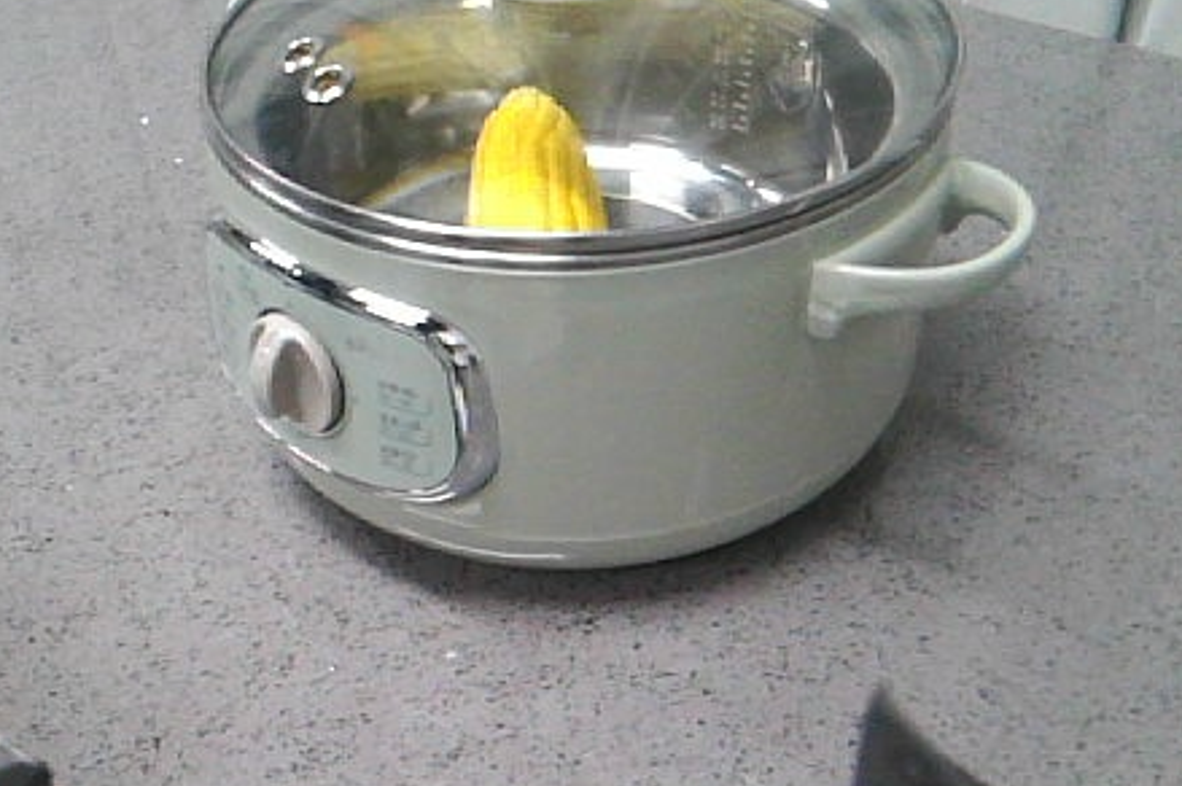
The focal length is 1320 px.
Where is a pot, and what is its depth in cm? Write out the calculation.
Location: (636, 388)
Edge pixels: (226, 373), (959, 60)
Apparent span = √((959 − 226)² + (373 − 60)²) = 797 px
True span ≈ 24.4 cm
Depth = focal length × true span ÷ apparent span = 1320 × 24.4 ÷ 797 = 40.4 cm
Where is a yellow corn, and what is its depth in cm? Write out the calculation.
Location: (534, 181)
Edge pixels: (475, 158), (585, 158)
Apparent span = 585 − 475 = 110 px
True span ≈ 4.0 cm
Depth = focal length × true span ÷ apparent span = 1320 × 4.0 ÷ 110 = 48.0 cm
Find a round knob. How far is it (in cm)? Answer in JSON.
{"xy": [294, 375], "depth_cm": 40.0}
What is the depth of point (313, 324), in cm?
38.5
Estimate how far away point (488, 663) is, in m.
0.422
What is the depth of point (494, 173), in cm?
47.0
